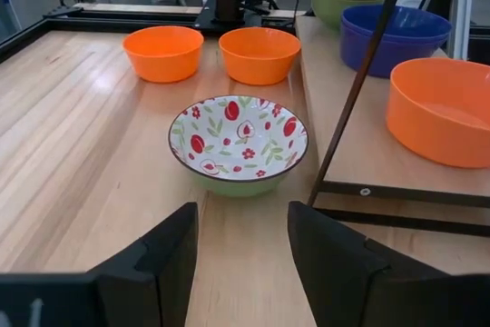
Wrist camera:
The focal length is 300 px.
Is the target, the blue bowl located at (416, 26), left or right of where the fingers are? -> From what I can see, right.
How far vertically does the orange bowl located at (446, 107) sit from the gripper's forward line, in the gripper's own frame? -> 0.5 inches up in the wrist view.
How far should the hand move laterally to line up with the orange bowl located at (446, 107)? -> Close to 8.5 inches to the right.
Along the line the hand is pointing, how far ahead of the fingertips does the patterned bowl located at (239, 139) lie? -> 8.0 inches.
The thin black bar located at (382, 26), left or right of the fingertips, and how much? -> About 2.9 inches to the right.
Is the pointing axis of your fingers within 0.5 inches of the patterned bowl located at (239, 139)? Return a boolean. -> false
